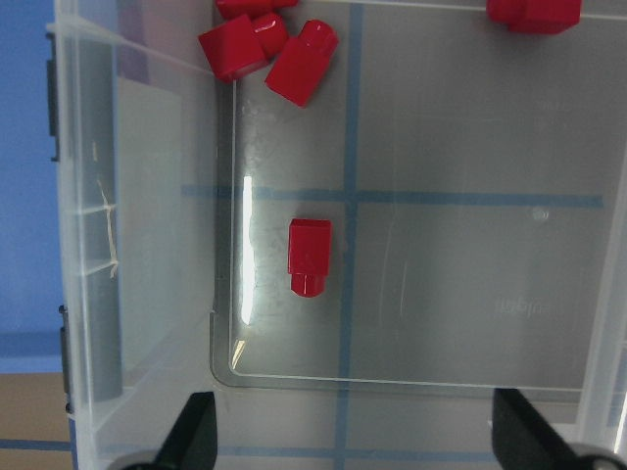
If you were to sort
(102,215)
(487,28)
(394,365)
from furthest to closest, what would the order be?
(394,365) > (487,28) > (102,215)

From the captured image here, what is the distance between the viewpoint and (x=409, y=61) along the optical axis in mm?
341

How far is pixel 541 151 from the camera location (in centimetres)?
35.4

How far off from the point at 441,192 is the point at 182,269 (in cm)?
20.6

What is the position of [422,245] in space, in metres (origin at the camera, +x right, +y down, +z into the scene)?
(0.087, 0.007, 0.371)

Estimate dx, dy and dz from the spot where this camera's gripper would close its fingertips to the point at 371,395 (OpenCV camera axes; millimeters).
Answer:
(36, 81, 237)

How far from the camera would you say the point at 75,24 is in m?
0.182

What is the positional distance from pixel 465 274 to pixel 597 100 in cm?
16.5

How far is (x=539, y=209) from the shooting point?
0.363 meters

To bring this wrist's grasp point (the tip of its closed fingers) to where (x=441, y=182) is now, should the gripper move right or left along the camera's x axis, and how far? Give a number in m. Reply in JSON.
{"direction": "right", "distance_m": 0.087}

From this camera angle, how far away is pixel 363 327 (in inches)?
15.18

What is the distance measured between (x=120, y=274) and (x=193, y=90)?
0.142 m

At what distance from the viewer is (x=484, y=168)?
0.358 meters

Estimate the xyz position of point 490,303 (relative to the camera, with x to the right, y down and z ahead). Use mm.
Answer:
(146, 55, 380)

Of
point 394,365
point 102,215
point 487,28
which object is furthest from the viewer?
point 394,365

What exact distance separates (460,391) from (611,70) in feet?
0.925

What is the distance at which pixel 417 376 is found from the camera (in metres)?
0.394

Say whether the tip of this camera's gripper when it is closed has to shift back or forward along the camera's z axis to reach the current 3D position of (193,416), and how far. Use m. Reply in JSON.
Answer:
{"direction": "back", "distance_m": 0.033}

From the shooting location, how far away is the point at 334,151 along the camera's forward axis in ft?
1.168

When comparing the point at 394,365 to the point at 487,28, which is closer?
the point at 487,28

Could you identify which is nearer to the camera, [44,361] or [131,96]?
[131,96]

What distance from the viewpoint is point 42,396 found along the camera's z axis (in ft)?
1.320

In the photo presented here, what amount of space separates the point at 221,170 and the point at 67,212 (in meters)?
0.174

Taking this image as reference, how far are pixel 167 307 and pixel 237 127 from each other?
0.488ft

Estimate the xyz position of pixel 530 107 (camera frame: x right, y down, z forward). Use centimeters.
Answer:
(16.4, -9.9, 34.7)

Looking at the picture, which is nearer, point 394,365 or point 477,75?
point 477,75

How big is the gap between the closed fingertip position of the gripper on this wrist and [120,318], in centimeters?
13.2
